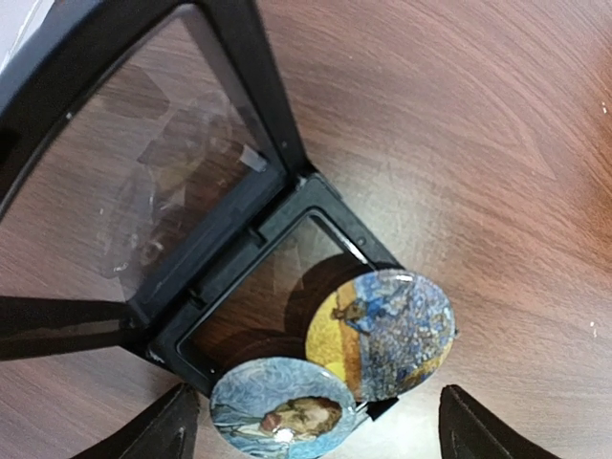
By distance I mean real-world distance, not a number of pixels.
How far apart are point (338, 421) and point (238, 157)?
0.267ft

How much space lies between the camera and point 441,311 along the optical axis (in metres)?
0.082

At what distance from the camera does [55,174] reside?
7.7 centimetres

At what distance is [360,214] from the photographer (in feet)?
0.308

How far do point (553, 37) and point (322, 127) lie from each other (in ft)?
0.389

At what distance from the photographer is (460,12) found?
0.292 feet

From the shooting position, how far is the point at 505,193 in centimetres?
10.1

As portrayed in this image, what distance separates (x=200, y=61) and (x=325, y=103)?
39 millimetres

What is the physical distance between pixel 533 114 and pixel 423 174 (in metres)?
0.058

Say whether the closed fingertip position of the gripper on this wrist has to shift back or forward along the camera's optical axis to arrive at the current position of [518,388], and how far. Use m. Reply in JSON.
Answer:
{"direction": "forward", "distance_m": 0.024}

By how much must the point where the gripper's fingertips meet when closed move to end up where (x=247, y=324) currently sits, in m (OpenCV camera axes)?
(-0.021, -0.027, 0.000)

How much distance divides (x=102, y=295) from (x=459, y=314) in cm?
12.0

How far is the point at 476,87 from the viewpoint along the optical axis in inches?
3.69

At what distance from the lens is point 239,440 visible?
0.277ft

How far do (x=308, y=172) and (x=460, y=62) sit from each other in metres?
0.069

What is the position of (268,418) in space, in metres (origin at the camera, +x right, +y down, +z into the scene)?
(-0.013, 0.052, 0.082)

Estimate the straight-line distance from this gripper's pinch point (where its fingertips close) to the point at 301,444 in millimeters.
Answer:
14

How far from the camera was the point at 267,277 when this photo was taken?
0.092 metres

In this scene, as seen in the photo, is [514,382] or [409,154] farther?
[514,382]

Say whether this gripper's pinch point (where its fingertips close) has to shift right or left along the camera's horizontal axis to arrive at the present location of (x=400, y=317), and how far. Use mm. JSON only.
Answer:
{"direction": "right", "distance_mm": 22}

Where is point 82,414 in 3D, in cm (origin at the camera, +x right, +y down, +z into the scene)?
(-9.0, 6.8, 9.0)

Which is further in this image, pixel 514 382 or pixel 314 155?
pixel 514 382

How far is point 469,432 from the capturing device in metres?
0.069

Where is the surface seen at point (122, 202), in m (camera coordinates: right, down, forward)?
(-0.056, -0.011, 0.083)
